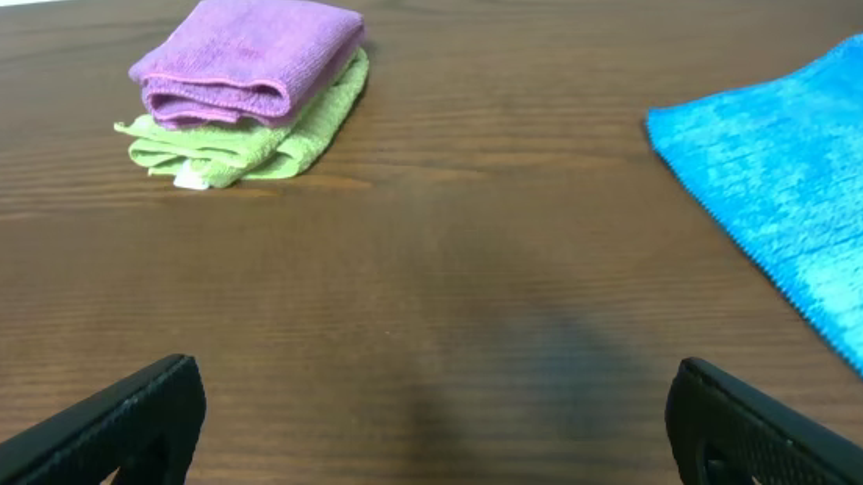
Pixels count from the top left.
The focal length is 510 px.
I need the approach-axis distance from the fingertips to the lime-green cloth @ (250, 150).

22.0 cm

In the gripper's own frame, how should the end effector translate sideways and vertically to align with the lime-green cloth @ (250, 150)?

10.9 cm to the left; 3.4 cm down

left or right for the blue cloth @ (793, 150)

right

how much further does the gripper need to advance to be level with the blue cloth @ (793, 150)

21.2 cm

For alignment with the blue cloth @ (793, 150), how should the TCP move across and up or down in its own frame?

21.6 cm to the right; 3.1 cm down

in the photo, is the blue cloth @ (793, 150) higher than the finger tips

yes

